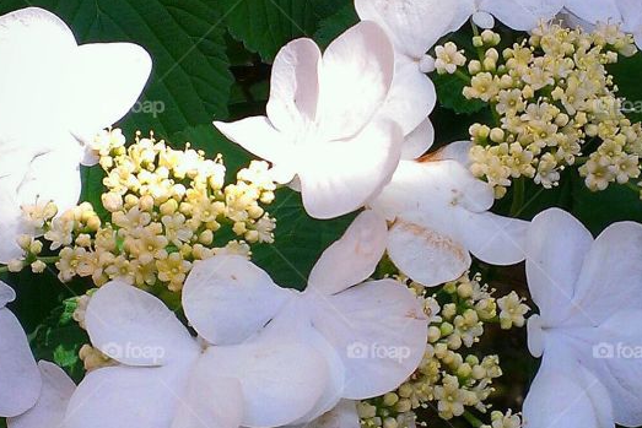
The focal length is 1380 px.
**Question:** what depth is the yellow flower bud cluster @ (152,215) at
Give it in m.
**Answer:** 0.204

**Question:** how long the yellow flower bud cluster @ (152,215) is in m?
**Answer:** 0.041

